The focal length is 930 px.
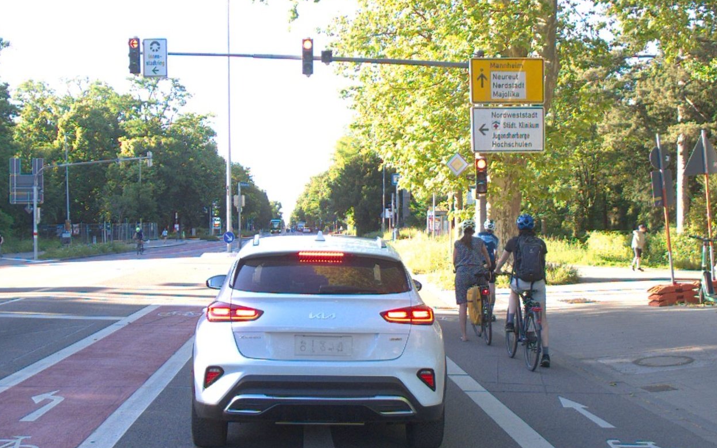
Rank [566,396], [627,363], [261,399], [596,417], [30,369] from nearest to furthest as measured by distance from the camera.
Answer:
[261,399], [596,417], [566,396], [30,369], [627,363]

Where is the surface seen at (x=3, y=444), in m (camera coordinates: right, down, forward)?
(-2.58, 1.53, 6.71)

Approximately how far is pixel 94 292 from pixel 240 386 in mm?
17282

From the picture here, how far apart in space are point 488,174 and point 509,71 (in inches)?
171

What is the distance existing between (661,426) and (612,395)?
1465 millimetres

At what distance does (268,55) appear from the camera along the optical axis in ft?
74.0

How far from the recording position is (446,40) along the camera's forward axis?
2577 centimetres

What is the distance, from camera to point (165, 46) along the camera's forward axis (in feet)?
73.8

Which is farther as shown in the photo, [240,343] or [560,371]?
[560,371]

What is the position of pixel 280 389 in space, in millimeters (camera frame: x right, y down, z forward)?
(-506, 1015, 5983)

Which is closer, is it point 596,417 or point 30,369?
point 596,417

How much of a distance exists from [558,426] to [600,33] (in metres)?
19.8

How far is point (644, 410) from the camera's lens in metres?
8.54

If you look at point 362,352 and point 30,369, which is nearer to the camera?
point 362,352

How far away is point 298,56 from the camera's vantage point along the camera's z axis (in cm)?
2264

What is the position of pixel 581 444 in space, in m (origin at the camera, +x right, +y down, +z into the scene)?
(1.65, 1.57, 6.97)

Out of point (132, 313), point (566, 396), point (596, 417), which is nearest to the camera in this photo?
point (596, 417)

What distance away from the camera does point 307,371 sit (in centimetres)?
601

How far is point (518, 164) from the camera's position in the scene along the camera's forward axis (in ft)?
84.9

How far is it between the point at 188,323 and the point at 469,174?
1370 cm

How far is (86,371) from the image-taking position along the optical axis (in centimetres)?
1012

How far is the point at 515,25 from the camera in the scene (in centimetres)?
2330

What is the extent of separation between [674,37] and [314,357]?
24.7 meters
